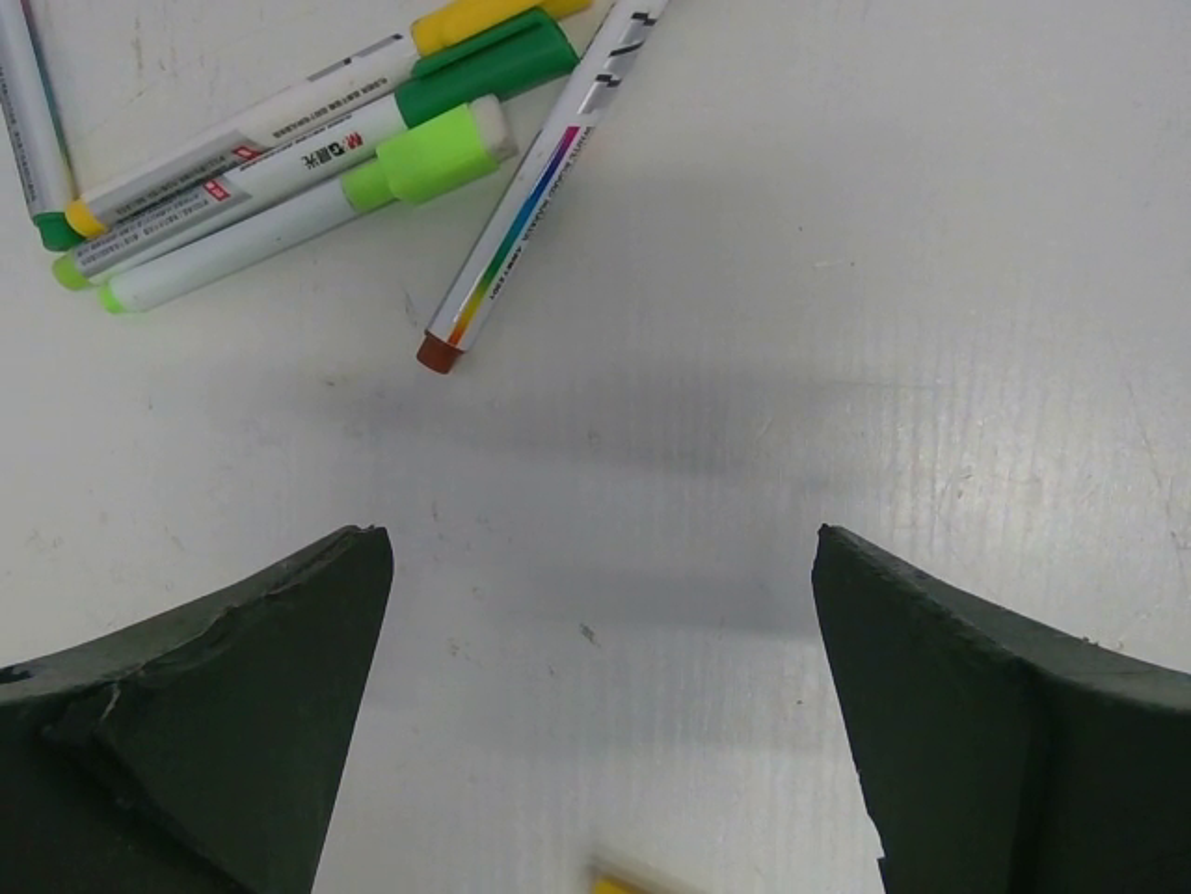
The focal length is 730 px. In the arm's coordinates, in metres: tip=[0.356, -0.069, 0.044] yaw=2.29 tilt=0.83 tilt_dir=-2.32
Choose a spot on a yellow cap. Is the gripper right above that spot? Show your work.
Yellow cap: pixel (436, 27)
Going straight down, the gripper lands at: (610, 523)
Gap right in the image ≈ -0.038 m
Gap up in the image ≈ 0.112 m
Image right, in the arm's axes = (cos(yaw), sin(yaw)) = (cos(2.29), sin(2.29)) = (-0.659, 0.752)
Image up, in the arm's axes = (-sin(yaw), cos(yaw)) = (-0.752, -0.659)
Move = gap right × image right + gap up × image up = -0.038 × (-0.659, 0.752) + 0.112 × (-0.752, -0.659) = (-0.059, -0.102) m
Goal = tip + move = (0.356, -0.069) + (-0.059, -0.102) = (0.297, -0.171) m
Length of the move = √((-0.059)² + (-0.102)²) = 0.118 m
Lined up (within 0.02 m)? 0.118 ≥ 0.02, so no
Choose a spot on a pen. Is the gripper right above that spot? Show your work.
Pen: pixel (622, 36)
Going straight down, the gripper lands at: (610, 523)
Gap right in the image ≈ 0.003 m
Gap up in the image ≈ 0.108 m
Image right, in the arm's axes = (cos(yaw), sin(yaw)) = (cos(2.29), sin(2.29)) = (-0.659, 0.752)
Image up, in the arm's axes = (-sin(yaw), cos(yaw)) = (-0.752, -0.659)
Move = gap right × image right + gap up × image up = 0.003 × (-0.659, 0.752) + 0.108 × (-0.752, -0.659) = (-0.083, -0.069) m
Goal = tip + move = (0.356, -0.069) + (-0.083, -0.069) = (0.273, -0.138) m
Length of the move = √((-0.083)² + (-0.069)²) = 0.108 m
Lined up (within 0.02 m)? 0.108 ≥ 0.02, so no
